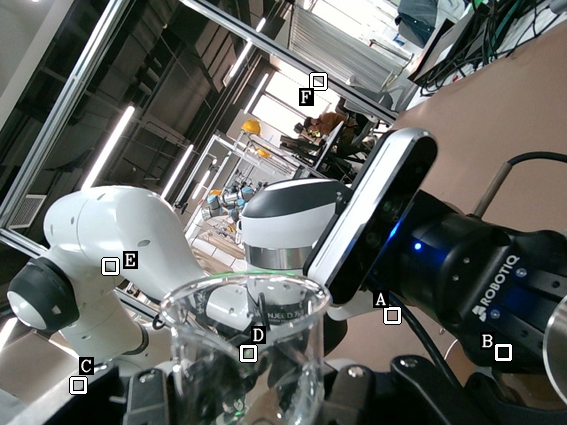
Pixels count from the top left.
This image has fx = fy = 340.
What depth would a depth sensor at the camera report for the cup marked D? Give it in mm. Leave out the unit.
99
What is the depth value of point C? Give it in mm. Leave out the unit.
94
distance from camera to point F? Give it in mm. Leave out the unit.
1334
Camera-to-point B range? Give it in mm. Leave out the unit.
176
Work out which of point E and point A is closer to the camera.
point E
